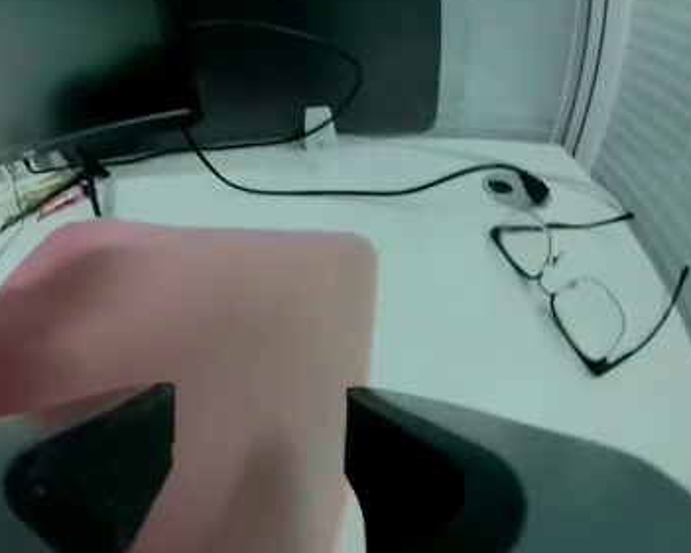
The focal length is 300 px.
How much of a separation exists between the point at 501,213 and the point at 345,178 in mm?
166

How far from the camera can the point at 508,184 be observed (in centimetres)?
31.9

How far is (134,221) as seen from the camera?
29.7 centimetres

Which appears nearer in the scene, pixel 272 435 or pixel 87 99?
pixel 272 435

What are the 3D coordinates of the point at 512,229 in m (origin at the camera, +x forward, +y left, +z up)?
(0.276, -0.157, 0.040)

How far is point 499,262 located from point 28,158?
59.3 cm

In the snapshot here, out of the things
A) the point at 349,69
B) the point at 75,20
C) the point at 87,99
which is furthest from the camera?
the point at 349,69

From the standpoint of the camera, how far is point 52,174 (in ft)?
1.264

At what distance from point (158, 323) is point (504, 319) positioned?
268 mm

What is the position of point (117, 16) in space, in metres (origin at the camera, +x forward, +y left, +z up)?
(0.139, 0.170, 0.215)

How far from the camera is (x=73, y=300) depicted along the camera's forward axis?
8.65 inches

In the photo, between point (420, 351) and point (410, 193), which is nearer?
point (420, 351)

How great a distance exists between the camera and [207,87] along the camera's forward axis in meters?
0.321

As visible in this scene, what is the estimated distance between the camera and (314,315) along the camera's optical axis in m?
0.222

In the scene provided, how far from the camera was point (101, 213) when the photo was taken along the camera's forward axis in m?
0.303

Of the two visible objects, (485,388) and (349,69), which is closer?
(485,388)

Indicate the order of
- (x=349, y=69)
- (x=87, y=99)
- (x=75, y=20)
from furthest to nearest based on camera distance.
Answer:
(x=349, y=69) > (x=87, y=99) > (x=75, y=20)

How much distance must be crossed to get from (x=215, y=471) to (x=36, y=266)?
13.43 inches

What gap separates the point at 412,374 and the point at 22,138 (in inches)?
20.92

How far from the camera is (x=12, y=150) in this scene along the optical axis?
0.233 m

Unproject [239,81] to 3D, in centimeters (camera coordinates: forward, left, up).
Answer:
(31.8, 12.4, 25.3)

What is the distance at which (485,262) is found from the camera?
0.828ft

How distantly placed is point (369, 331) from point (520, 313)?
0.374 feet
